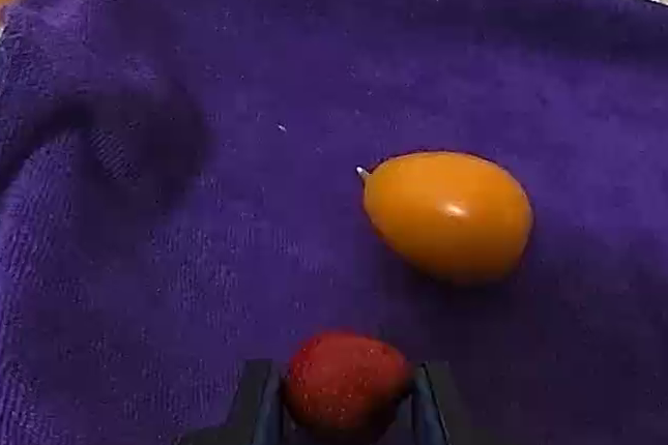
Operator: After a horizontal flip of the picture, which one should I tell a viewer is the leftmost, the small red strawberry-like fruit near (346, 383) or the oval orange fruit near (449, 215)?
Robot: The oval orange fruit.
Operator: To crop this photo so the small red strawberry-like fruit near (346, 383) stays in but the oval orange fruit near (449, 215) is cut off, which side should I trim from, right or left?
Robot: Right.
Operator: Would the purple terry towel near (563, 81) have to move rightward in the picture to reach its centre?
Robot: No.
